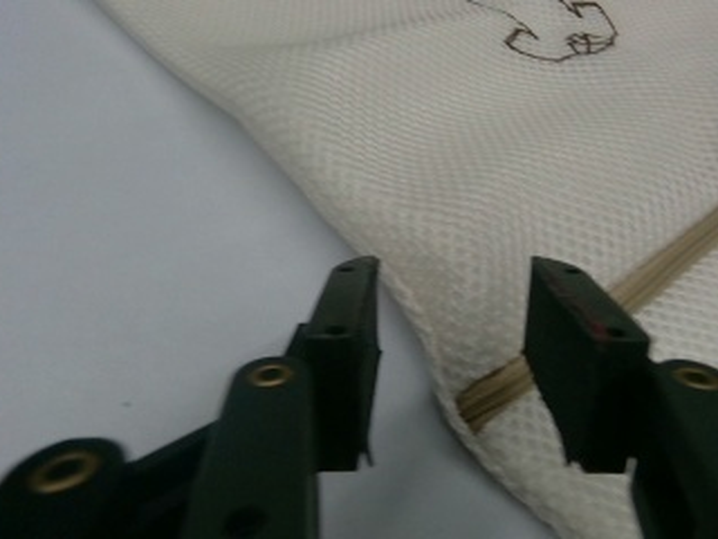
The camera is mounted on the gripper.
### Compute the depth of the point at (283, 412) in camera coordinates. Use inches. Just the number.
2.5

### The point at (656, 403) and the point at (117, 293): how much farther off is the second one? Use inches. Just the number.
3.4

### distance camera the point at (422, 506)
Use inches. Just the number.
4.0

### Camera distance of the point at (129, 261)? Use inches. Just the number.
6.1

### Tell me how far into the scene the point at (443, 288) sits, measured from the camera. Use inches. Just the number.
5.3

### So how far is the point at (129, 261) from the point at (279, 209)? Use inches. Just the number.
1.9

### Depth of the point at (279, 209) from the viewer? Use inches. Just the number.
6.5

